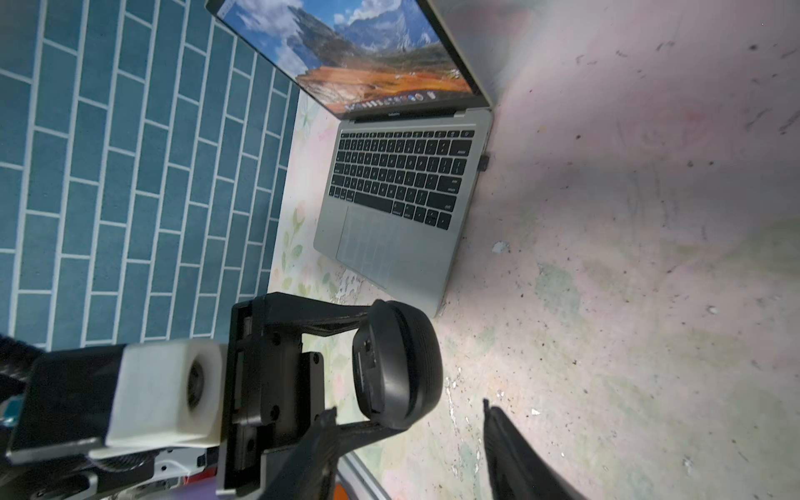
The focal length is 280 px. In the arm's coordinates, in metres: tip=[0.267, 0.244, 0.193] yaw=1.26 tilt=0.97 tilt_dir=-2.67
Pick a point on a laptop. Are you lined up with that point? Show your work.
Laptop: pixel (371, 56)
Spot straight below the gripper: (572, 357)
Offset right in the image ~ -0.127 m
Offset up in the image ~ 0.264 m
Image right, in the arm's axes = (cos(yaw), sin(yaw)) = (cos(1.26), sin(1.26)) = (0.306, 0.952)
Image up, in the arm's axes = (-sin(yaw), cos(yaw)) = (-0.952, 0.306)
Move = offset right * image right + offset up * image up = -0.127 * (0.306, 0.952) + 0.264 * (-0.952, 0.306) = (-0.290, -0.040) m
New position = tip + move = (0.267, 0.244) + (-0.290, -0.040) = (-0.023, 0.204) m
Length of the move = sqrt((-0.290)**2 + (-0.040)**2) = 0.293 m
Lined up (within 0.02 m)? 0.293 >= 0.02, so no
